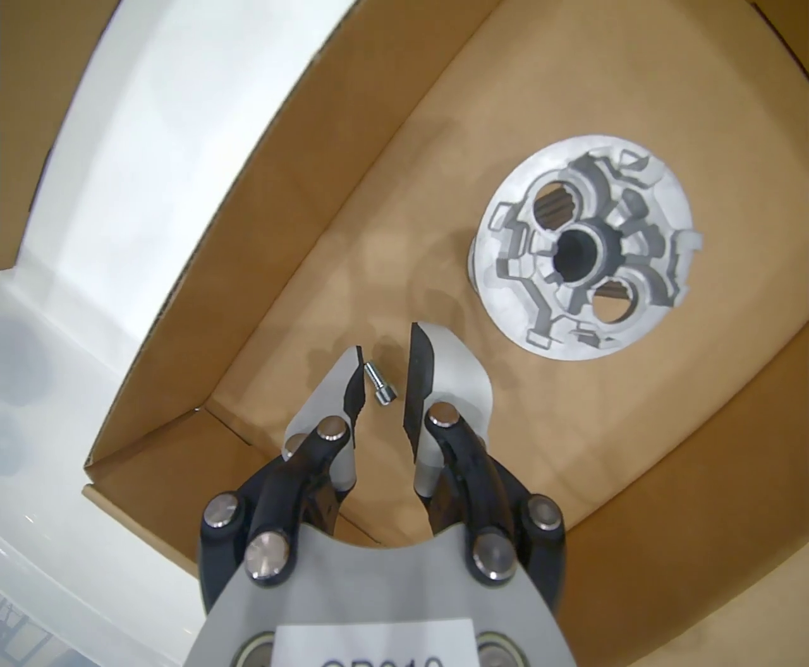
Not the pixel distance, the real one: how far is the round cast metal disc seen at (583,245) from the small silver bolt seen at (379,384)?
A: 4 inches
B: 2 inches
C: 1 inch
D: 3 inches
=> A
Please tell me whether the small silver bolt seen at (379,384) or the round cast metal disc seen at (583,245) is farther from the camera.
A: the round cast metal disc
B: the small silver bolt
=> B
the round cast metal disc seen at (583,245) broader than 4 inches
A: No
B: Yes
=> A
